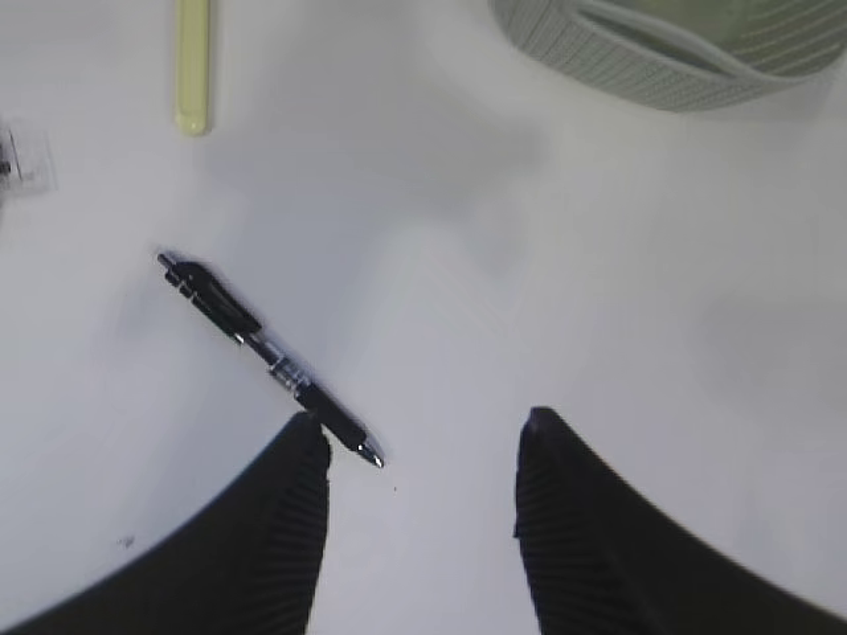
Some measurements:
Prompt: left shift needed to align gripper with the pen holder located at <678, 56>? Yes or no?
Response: No

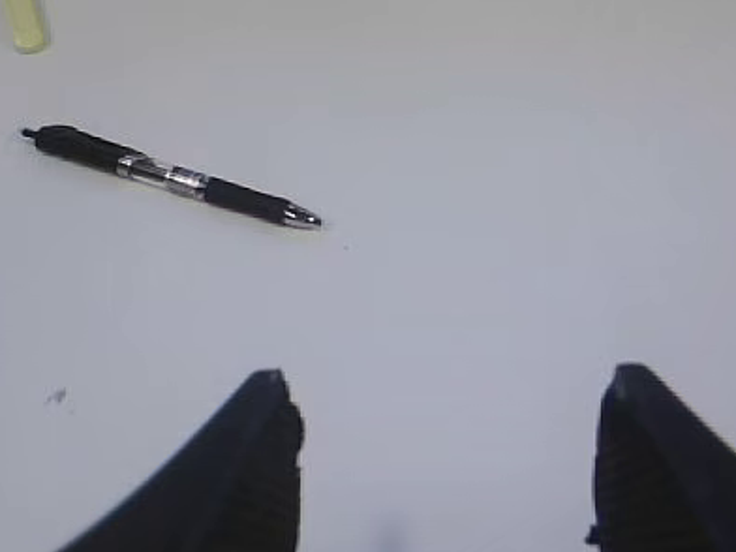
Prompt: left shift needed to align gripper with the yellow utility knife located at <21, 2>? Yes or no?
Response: Yes

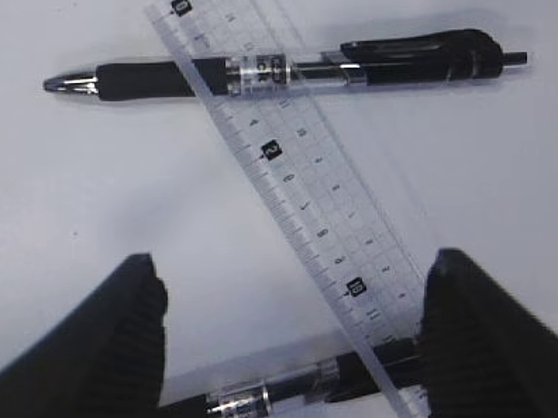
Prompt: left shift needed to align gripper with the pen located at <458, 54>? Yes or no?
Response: No

